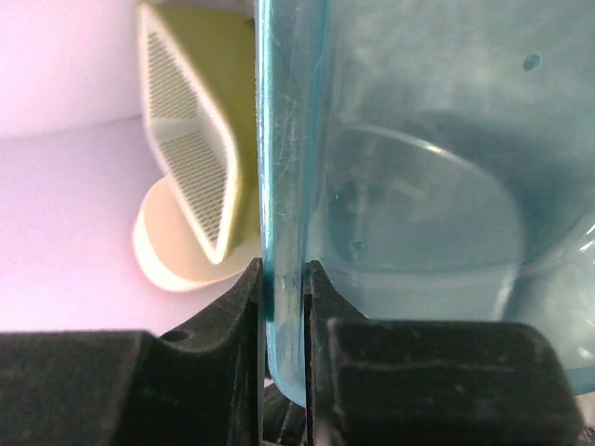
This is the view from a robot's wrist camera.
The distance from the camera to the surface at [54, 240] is 763 mm.
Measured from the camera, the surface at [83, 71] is 685 mm away.
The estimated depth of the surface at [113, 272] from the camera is 797 mm.
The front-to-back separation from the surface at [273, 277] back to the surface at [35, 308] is 586 mm.
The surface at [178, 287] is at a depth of 736 mm.
